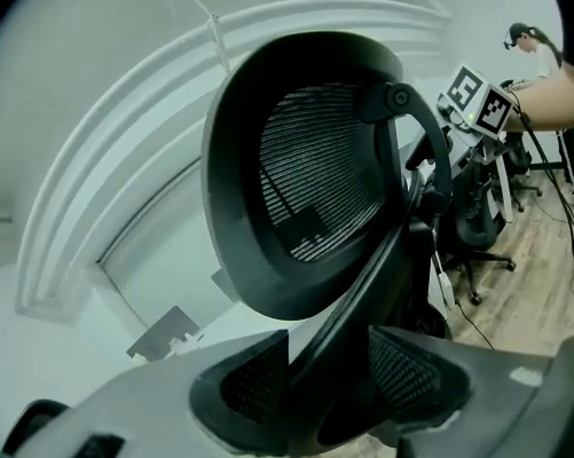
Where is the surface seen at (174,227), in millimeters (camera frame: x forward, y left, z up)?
(1287, 878, 28)

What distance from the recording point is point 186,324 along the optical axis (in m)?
1.040

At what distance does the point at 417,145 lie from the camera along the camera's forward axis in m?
0.251

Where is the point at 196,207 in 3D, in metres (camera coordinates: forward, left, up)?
(1.295, 0.691, 0.168)

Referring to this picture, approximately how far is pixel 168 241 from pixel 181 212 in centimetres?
24.7

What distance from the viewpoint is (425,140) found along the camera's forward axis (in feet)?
0.773

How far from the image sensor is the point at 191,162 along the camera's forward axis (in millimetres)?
1249

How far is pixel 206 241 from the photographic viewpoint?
1317 mm

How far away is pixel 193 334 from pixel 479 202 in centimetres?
193.2

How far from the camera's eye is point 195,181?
1.282 meters

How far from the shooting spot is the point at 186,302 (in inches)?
52.13

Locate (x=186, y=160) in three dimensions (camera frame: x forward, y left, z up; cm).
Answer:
(119.9, 74.5, 50.2)

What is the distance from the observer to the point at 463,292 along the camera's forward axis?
0.706 metres

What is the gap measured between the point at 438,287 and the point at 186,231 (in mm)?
1708

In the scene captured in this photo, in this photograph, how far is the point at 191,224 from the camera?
130.0cm
